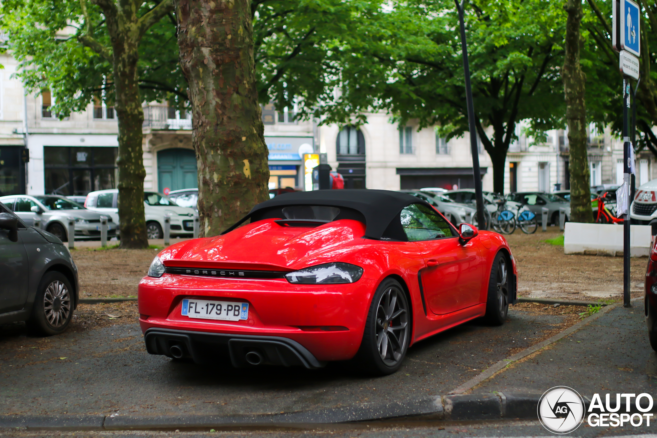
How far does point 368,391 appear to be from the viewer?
4.25 meters

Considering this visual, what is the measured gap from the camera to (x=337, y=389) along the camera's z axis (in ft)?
14.2

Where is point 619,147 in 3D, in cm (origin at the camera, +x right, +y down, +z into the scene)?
(2661, -653, 6166)

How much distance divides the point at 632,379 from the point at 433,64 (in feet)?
67.4

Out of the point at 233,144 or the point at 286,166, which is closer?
the point at 233,144

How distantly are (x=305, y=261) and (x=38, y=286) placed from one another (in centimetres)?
310

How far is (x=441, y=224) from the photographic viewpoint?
19.2 feet

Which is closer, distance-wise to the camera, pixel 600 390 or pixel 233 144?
pixel 600 390

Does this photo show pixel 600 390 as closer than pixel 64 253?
Yes

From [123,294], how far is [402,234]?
501 cm

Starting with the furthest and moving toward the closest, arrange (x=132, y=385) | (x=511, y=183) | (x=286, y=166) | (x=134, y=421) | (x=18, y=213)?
(x=511, y=183), (x=286, y=166), (x=18, y=213), (x=132, y=385), (x=134, y=421)

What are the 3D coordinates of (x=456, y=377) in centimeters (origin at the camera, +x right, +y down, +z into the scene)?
(86, 107, 452)

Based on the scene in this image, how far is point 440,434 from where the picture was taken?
360cm

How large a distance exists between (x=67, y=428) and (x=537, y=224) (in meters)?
20.5

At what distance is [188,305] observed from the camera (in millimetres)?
4406

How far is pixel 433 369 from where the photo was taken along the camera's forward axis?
477cm

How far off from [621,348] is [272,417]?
9.65ft

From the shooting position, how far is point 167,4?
15.4 m

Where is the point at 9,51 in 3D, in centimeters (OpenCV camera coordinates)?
(-1670, -879, 3528)

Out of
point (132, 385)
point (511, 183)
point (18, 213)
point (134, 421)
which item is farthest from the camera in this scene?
point (511, 183)

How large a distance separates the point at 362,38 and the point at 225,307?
1872 cm

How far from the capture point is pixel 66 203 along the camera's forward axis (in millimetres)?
19984

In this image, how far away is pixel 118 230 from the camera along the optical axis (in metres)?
20.5
